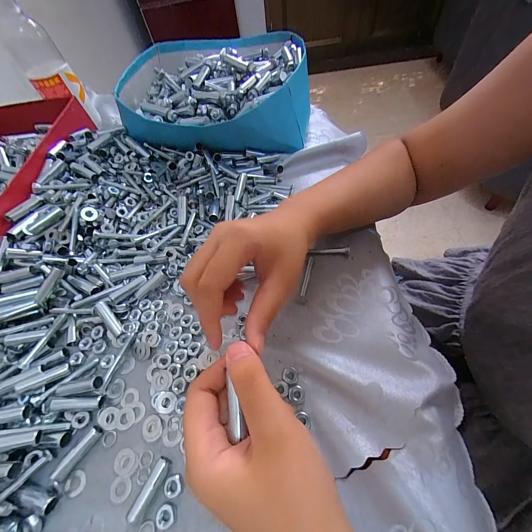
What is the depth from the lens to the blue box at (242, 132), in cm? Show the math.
Opposite edges: (113, 93), (309, 93)
Real size across the view ≈ 31.5 cm
Apparent size = 309 − 113 = 196 px
Focal length ≈ 260 px
Depth = focal length × real size ÷ apparent size = 260 × 31.5 ÷ 196 = 41.8 cm
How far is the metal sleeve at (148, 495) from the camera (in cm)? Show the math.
Opposite edges: (167, 459), (130, 524)
Real size across the view ≈ 5.5 cm
Apparent size = √((167 − 130)² + (524 − 459)²) = 75 px
Depth = focal length × real size ÷ apparent size = 260 × 5.5 ÷ 75 = 19.1 cm
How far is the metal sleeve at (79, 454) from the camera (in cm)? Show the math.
Opposite edges: (98, 427), (52, 482)
Real size across the view ≈ 5.8 cm
Apparent size = √((98 − 52)² + (482 − 427)²) = 72 px
Depth = focal length × real size ÷ apparent size = 260 × 5.8 ÷ 72 = 20.9 cm
